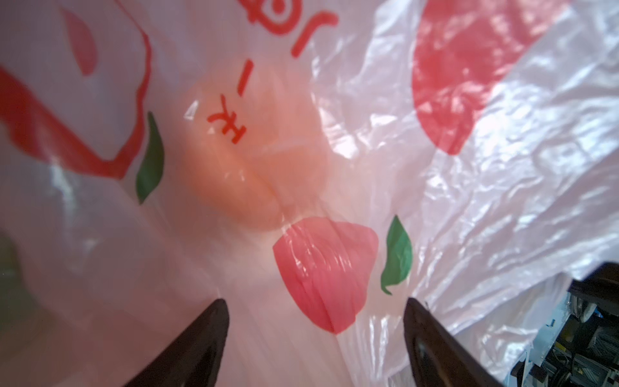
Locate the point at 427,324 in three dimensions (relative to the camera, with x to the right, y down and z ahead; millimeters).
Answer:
(41, 46, 78)

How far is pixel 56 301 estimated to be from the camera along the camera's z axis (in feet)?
0.327

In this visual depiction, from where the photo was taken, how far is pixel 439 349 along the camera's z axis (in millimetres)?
69

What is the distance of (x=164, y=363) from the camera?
0.062 m

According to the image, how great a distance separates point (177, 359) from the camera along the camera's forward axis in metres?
0.063

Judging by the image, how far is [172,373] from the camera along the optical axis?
0.061 meters

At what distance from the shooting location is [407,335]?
0.302 ft

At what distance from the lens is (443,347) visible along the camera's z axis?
0.224 feet

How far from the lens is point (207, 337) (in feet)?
0.257

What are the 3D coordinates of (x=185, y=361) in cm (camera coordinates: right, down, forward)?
(-3.9, 5.0, 6.6)

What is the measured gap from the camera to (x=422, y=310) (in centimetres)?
8.5

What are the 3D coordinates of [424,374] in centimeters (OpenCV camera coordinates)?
(4.1, 6.5, 8.0)
